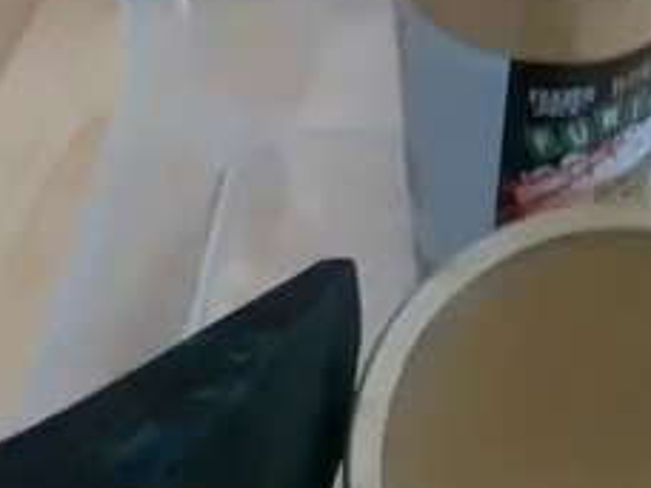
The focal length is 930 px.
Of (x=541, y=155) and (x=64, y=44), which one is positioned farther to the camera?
(x=64, y=44)

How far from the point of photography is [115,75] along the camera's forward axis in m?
0.301

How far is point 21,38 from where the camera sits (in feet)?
1.036

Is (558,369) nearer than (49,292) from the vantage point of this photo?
Yes

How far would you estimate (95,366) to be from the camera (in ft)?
0.794

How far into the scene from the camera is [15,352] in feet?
0.814

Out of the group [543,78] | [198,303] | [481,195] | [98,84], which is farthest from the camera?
[98,84]

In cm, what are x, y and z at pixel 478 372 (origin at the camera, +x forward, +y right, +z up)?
(8.8, 1.4, -1.2)

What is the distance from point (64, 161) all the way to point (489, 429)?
218mm

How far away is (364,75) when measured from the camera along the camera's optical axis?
28.5 cm

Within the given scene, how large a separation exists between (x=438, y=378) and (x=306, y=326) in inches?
0.54

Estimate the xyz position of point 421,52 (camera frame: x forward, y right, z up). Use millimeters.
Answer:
(179, 18, 37)

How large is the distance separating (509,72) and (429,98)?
0.024 meters

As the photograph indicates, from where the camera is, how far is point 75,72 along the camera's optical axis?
303 mm

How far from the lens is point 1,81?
305 mm

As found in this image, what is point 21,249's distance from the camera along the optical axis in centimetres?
26.6
